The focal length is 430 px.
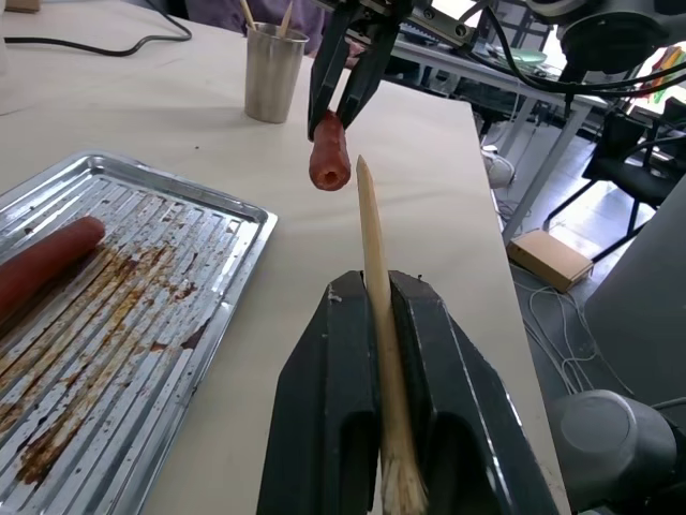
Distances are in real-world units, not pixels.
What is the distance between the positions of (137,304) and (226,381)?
6.2 centimetres

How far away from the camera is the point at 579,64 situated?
1.057 feet

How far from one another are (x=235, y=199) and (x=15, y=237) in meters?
0.12

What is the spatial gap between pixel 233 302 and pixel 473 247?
0.21m

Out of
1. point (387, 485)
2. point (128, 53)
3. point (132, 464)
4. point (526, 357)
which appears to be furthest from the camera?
point (128, 53)

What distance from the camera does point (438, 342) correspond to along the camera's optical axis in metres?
0.07

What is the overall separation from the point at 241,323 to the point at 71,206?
0.13 metres

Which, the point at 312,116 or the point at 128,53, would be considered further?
the point at 128,53

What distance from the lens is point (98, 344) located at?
7.28 inches

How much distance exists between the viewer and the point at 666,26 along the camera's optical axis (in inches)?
11.18

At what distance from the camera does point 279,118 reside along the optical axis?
45.6 cm

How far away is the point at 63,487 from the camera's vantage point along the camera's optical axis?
0.454 feet

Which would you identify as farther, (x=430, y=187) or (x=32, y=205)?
(x=430, y=187)

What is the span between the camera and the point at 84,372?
0.17 metres

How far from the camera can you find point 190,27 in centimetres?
71.2

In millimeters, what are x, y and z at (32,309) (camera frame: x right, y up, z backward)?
(-139, -23, -190)

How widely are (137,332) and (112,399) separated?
0.04 meters

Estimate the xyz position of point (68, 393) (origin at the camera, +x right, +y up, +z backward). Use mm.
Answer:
(-106, -53, -164)

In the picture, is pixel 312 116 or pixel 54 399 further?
pixel 312 116

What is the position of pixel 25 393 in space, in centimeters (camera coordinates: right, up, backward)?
(-12.0, -5.1, -16.0)

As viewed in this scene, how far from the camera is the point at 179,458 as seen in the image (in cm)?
15.8

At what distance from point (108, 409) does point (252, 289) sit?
96 mm

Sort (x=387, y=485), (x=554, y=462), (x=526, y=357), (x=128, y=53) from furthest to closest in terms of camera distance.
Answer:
(x=128, y=53), (x=526, y=357), (x=554, y=462), (x=387, y=485)
